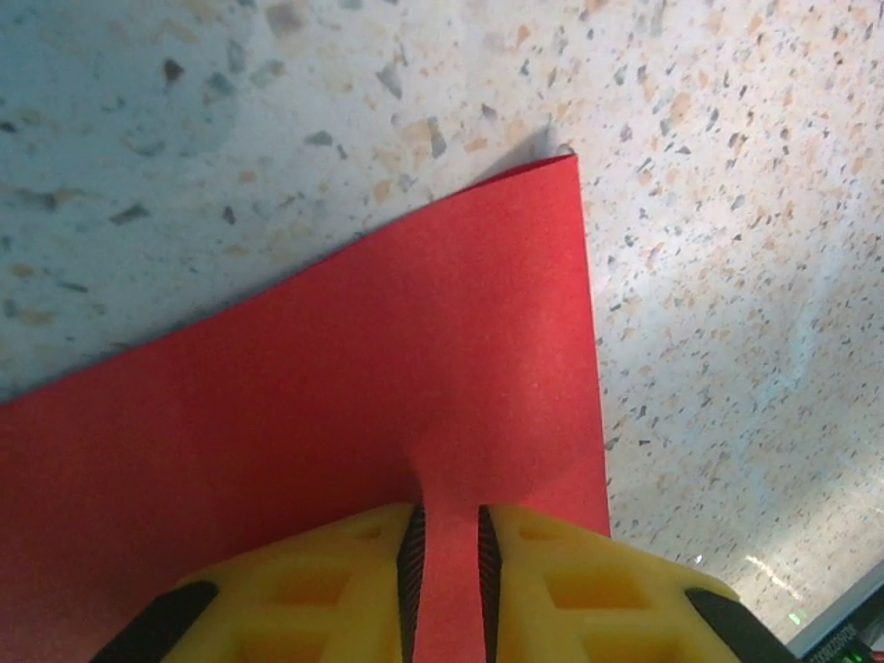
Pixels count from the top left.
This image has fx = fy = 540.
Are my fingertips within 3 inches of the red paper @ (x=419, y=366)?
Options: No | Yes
Yes
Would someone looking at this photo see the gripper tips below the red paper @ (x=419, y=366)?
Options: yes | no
yes
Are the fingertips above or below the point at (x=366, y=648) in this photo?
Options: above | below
above
